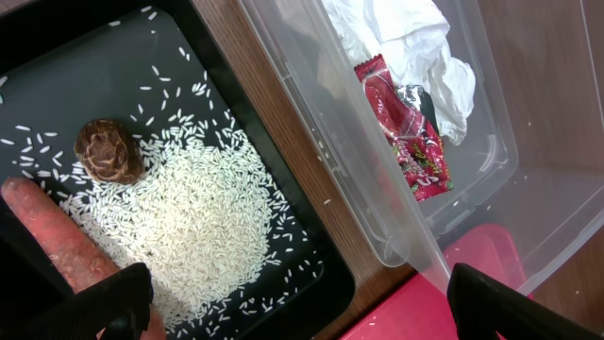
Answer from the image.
**Question:** Tell me how far it is between the surface at (455, 25) and the surface at (426, 138). (in cm) A rough figure will do.
**Answer:** Looks like 12 centimetres.

**Question:** Check whether the surface at (209, 183) lies at a greater depth than the surface at (455, 25). Return a boolean.
**Answer:** False

**Question:** Calculate the distance from the surface at (377, 47) to the surface at (209, 183). (in cm) A rough figure will do.
**Answer:** Around 15 centimetres, point to point.

